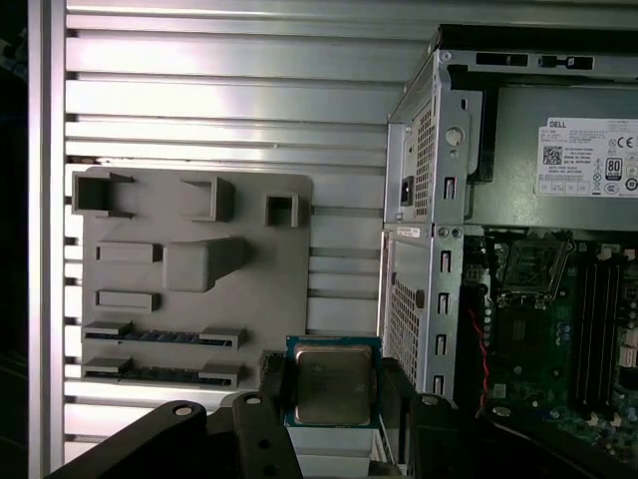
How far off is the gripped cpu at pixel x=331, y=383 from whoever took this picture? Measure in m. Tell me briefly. Estimated at 0.153 m.
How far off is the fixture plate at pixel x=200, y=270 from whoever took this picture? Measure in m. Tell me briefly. Estimated at 0.236 m.
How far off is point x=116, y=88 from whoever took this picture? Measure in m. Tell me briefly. Estimated at 0.377 m.
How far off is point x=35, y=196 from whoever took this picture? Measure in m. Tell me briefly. Estimated at 0.384 m.
